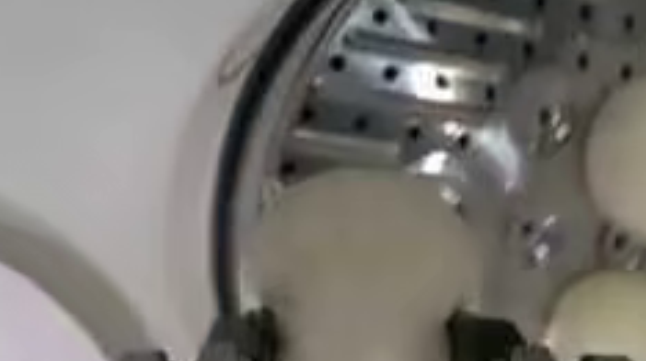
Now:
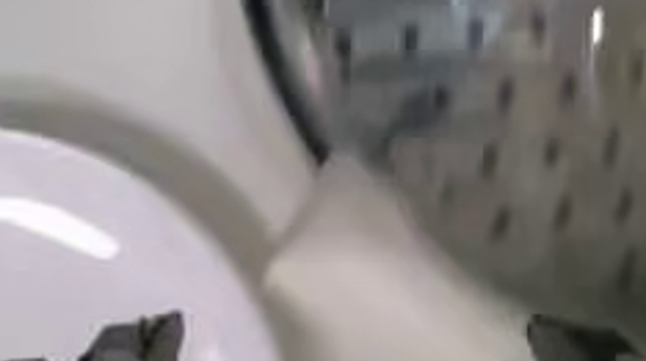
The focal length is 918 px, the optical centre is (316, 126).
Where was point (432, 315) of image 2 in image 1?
out of view
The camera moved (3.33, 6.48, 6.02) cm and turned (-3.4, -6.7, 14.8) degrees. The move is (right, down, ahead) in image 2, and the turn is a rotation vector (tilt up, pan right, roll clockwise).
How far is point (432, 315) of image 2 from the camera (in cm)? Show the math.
In image 1: out of view, so can't triangulate
Depth by eye ≈ 27.2 cm
